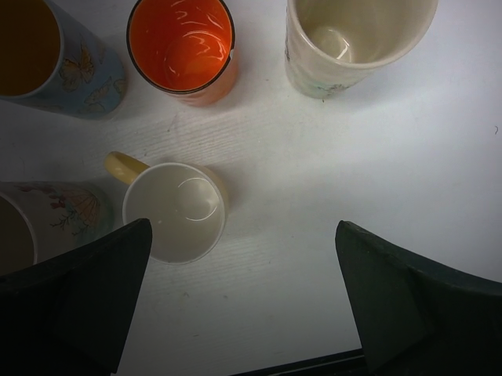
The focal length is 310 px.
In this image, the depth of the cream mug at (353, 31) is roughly 30 centimeters.
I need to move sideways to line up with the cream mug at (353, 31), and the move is 10 centimeters to the right.
